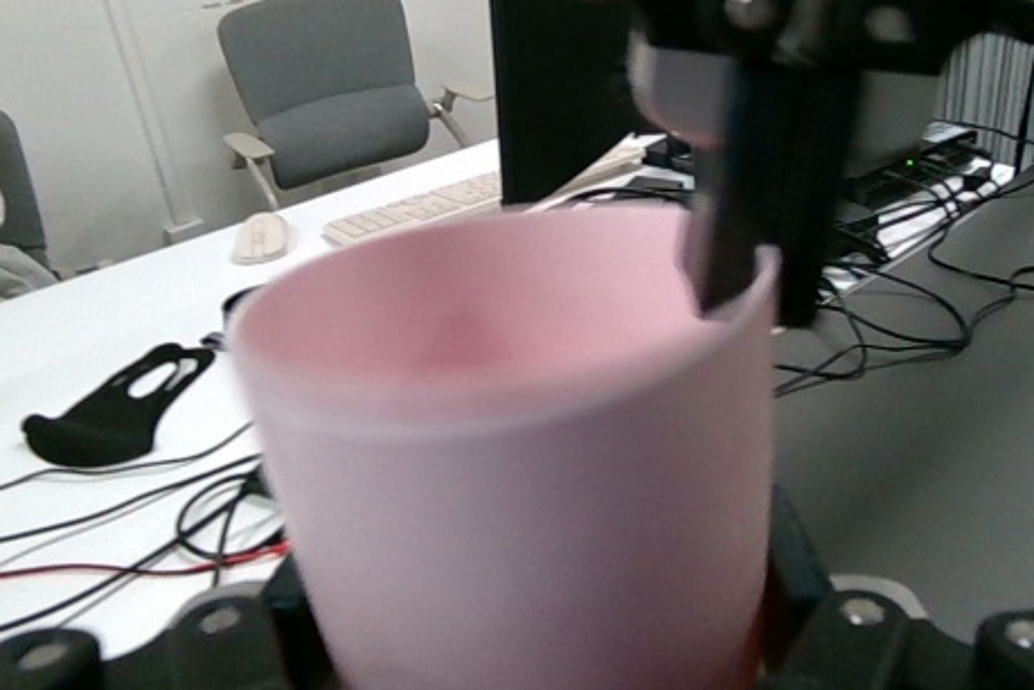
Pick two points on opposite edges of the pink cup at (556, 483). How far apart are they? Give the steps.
Physical size ≈ 6.2 cm
Edge pixels: (273, 483), (769, 483)
Size in pixels = 769 − 273 = 496 px
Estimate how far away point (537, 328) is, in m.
0.154
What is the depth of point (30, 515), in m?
0.672
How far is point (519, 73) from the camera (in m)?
0.730
